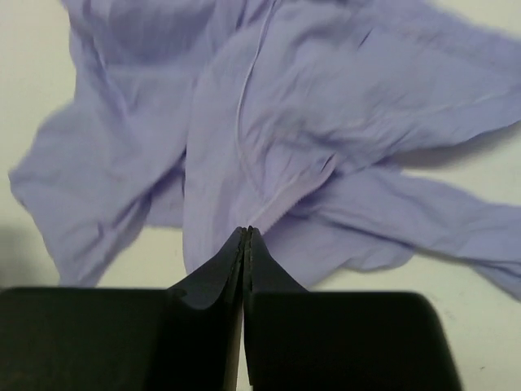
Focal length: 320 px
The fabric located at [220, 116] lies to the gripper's left.
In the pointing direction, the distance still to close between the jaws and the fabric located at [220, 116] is 18.1 cm.
